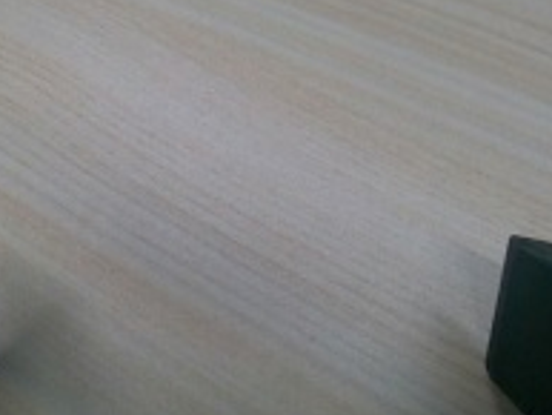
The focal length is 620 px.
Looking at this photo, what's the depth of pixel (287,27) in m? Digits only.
0.140

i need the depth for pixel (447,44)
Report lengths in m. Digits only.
0.143

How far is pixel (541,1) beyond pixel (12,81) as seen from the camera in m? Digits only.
0.028

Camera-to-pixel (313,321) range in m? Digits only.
0.110

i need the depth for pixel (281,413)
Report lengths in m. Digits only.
0.102

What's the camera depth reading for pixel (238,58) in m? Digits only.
0.134

